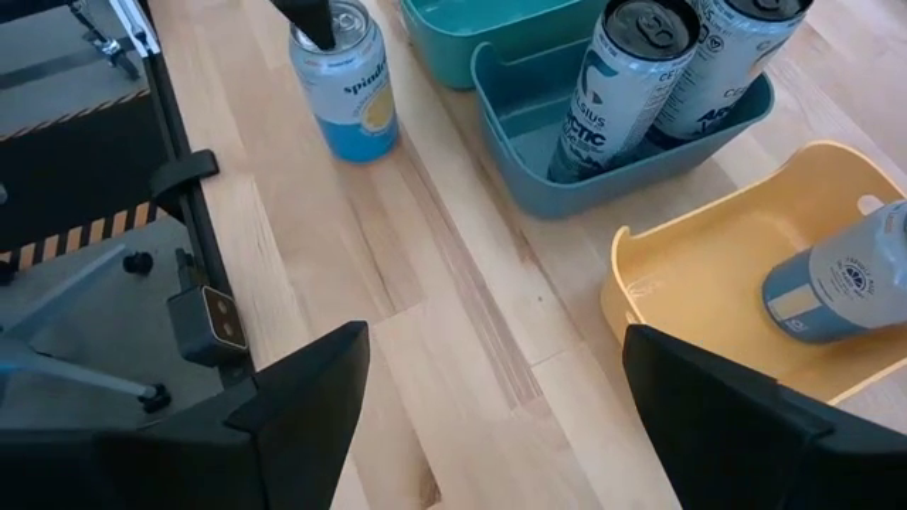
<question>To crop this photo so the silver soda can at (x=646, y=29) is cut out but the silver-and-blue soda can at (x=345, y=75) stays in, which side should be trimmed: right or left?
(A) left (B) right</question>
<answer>B</answer>
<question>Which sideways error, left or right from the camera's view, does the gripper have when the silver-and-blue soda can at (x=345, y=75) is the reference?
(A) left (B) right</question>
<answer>B</answer>
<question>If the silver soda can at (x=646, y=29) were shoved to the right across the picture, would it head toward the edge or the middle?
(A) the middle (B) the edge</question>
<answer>B</answer>
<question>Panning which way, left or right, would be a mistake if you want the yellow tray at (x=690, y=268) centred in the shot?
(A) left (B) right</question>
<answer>A</answer>
